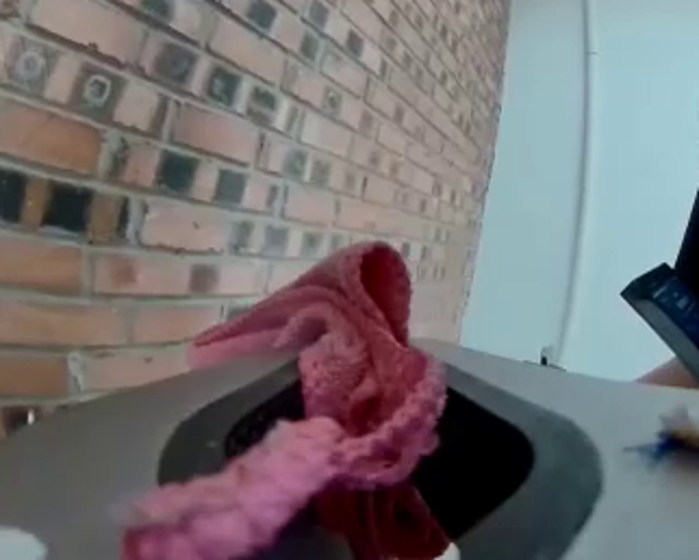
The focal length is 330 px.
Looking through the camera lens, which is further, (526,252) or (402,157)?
(526,252)

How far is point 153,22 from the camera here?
10.26 inches

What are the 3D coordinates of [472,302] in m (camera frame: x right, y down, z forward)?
(0.487, 0.108, 1.294)

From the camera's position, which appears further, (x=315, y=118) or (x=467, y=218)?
(x=467, y=218)

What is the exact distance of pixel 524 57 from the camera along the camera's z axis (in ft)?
3.40

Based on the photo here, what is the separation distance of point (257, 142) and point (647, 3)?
1590 millimetres

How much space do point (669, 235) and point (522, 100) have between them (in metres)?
0.78

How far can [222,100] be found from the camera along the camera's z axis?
360mm

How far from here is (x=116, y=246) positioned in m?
0.34

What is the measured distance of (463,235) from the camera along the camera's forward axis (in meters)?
1.10

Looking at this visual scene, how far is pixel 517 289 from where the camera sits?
1173 millimetres

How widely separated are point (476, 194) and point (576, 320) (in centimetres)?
59.3

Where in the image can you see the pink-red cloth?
[328,426]

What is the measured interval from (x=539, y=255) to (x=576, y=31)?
0.97m

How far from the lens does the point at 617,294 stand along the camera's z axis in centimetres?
94.6

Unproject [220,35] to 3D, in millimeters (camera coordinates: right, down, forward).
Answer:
(-174, -286, 319)

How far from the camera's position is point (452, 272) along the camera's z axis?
43.66 inches

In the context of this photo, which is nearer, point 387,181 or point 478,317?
point 387,181
